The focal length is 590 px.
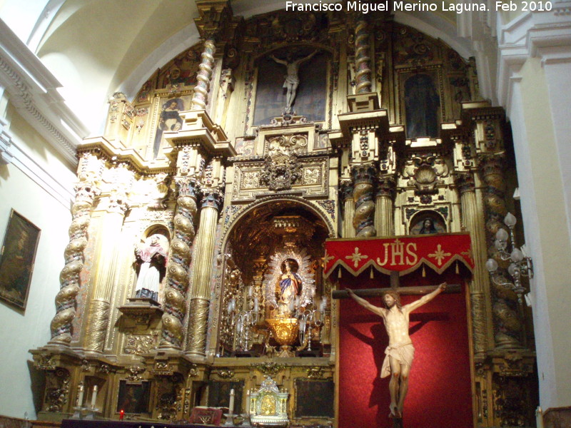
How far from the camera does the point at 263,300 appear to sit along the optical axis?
1241 cm

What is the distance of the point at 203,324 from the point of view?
11.1 m

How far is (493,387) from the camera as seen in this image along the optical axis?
30.6 ft

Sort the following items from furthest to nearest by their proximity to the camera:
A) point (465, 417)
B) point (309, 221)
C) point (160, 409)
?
point (309, 221) → point (160, 409) → point (465, 417)

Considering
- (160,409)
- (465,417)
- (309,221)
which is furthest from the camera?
(309,221)

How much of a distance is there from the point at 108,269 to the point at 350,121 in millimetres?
5795

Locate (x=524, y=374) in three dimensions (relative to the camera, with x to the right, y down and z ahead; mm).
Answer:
(3653, 2445, 9000)

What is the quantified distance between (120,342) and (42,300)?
5.69ft

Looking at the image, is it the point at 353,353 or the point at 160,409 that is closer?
the point at 353,353

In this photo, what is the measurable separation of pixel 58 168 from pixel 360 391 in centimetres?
801

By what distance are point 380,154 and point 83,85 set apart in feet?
22.8

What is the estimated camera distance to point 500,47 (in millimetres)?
8422

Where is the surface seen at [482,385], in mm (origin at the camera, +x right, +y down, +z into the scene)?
(3161, 2760, 9484)

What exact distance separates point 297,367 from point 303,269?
97.6 inches

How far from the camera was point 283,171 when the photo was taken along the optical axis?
480 inches

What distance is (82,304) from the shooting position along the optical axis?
1183 cm

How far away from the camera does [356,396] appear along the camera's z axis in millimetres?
8266

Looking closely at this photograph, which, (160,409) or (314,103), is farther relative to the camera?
(314,103)

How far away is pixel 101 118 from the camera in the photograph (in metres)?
13.8

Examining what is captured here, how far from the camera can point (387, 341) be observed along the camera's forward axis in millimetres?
8422

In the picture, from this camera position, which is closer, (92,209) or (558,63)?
(558,63)

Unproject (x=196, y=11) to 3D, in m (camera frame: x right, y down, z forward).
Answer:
(-2.17, -4.97, 14.44)

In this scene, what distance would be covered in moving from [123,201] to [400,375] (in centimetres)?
763
